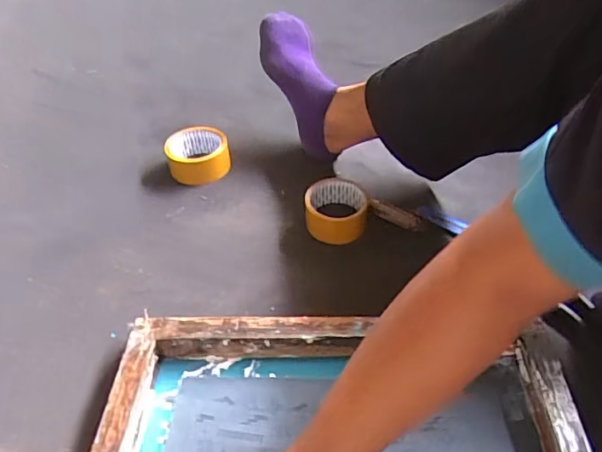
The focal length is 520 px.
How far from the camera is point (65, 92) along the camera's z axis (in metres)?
1.004

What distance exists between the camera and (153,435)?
0.537 meters

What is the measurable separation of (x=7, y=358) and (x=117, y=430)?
191 mm

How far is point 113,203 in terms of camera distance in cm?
77.7

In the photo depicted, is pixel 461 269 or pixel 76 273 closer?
pixel 461 269

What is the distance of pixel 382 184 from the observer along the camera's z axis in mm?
829

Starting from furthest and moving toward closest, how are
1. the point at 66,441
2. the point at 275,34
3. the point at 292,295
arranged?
the point at 275,34
the point at 292,295
the point at 66,441

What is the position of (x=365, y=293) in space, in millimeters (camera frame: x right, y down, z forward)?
(83, 86, 660)

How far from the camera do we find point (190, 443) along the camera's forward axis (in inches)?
21.00

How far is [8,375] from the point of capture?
59.3 centimetres

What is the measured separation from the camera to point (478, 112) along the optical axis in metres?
0.631

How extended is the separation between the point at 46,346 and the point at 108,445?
0.183 m

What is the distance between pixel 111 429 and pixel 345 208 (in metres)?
0.411

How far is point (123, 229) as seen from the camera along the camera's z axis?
2.426 ft

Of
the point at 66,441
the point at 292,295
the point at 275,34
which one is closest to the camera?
the point at 66,441

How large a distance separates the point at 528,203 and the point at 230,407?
0.374 meters

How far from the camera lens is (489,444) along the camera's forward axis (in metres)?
0.507

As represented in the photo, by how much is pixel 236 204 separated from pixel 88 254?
0.672 ft

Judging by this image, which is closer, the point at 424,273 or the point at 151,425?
the point at 424,273

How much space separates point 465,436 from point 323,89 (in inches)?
20.95

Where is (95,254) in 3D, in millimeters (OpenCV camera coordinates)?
(-269, 37, 703)

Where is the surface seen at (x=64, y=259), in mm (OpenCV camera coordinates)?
(-308, 43, 702)
